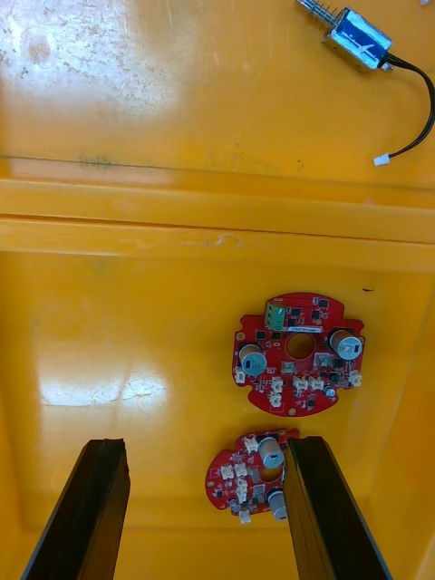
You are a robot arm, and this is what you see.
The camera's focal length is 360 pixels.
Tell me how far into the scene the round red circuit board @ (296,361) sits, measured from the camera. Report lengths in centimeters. 24.5 cm from the camera.
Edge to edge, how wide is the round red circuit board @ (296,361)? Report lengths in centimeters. About 9.0 cm, judging by the image.
